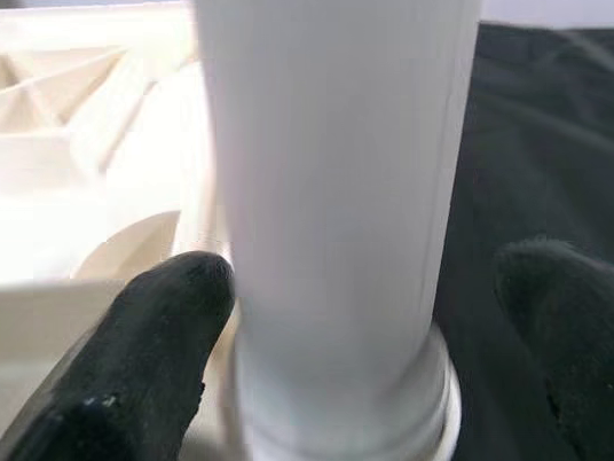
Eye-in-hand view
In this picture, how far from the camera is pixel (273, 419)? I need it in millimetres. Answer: 101 millimetres
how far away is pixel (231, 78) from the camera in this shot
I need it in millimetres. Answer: 68 millimetres
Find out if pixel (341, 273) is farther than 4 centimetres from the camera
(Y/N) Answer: Y
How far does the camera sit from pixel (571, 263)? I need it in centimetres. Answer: 8.0 centimetres
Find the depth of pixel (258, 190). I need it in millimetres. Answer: 78 millimetres
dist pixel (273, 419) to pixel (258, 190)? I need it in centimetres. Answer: 5.2 centimetres
